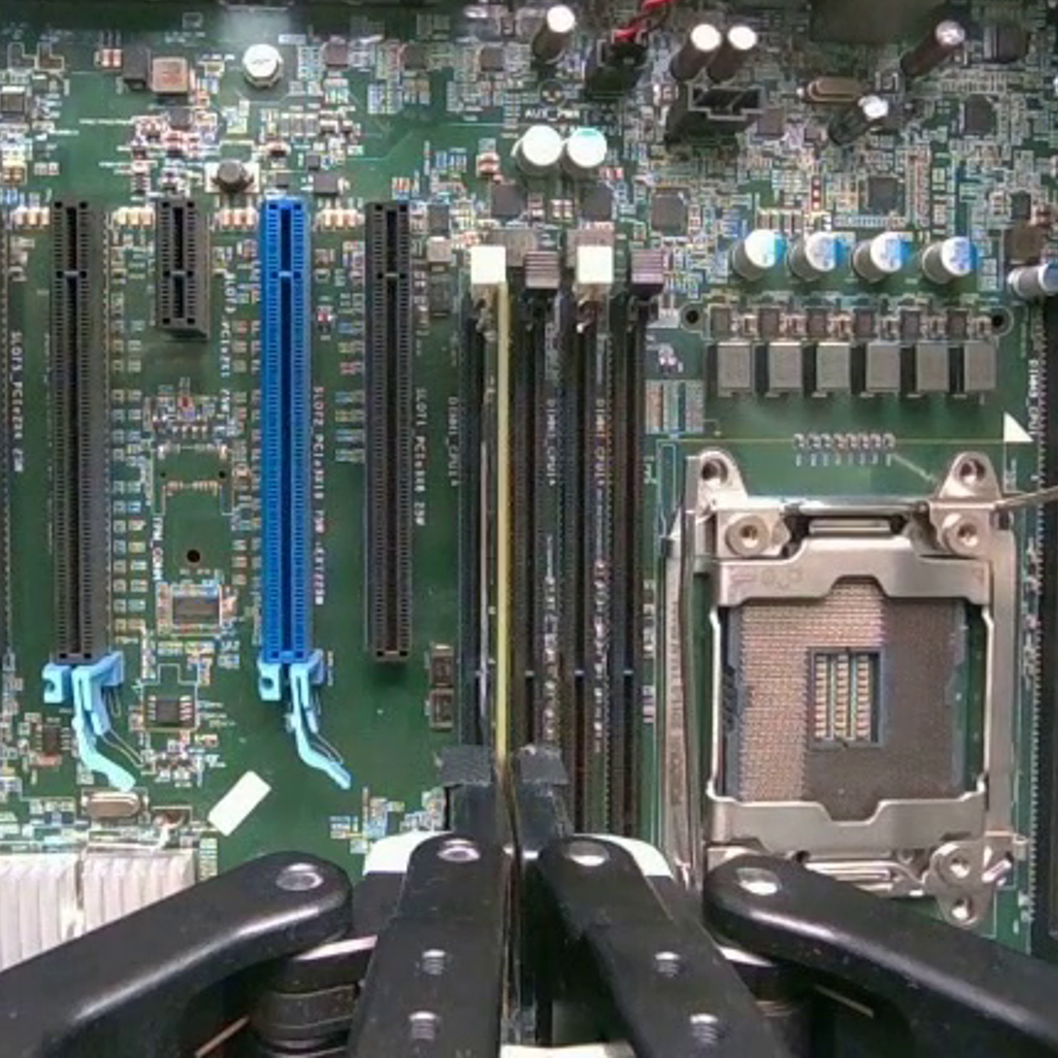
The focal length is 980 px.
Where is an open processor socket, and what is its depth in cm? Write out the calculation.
Pixel: (844, 662)
Endpoints: (669, 686), (1014, 689)
Span in pixels = √((1014 − 669)² + (689 − 686)²) = 345 px
True span ≈ 7.5 cm
Distance from the camera = focal length × true span / span in pixels = 980 × 7.5 / 345 = 21.3 cm
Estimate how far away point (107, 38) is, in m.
0.194
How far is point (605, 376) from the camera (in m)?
0.199
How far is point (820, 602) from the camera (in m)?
0.201
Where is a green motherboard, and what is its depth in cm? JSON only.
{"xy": [215, 124], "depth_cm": 19.6}
